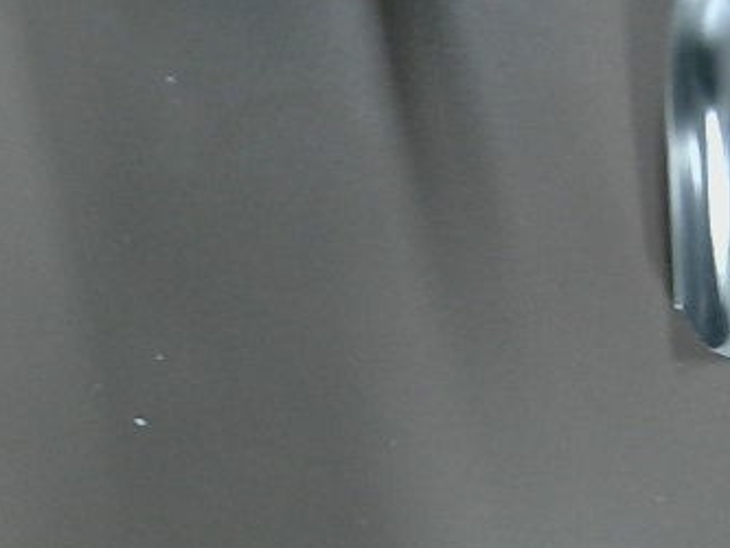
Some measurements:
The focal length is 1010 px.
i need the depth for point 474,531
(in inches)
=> 13.3 in
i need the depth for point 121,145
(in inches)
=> 14.1 in
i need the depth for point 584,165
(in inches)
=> 13.5 in
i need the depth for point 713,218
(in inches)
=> 12.4 in
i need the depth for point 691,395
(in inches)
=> 13.2 in
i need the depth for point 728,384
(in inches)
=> 13.1 in
